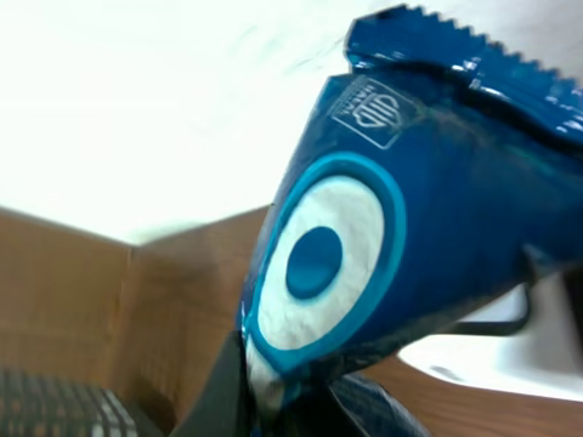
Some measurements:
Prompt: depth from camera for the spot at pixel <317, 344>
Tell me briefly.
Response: Around 6.3 cm.

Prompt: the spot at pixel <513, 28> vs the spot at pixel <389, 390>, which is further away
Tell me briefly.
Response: The spot at pixel <389, 390> is the more distant one.

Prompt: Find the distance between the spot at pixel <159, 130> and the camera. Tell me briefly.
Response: Looks like 34.0 cm.

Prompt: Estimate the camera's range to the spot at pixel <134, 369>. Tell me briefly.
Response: Roughly 67.2 cm from the viewpoint.

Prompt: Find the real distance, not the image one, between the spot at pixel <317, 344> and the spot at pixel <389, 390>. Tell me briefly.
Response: About 26.0 cm apart.

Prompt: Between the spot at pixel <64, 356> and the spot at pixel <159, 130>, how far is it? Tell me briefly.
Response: approx 65.7 cm

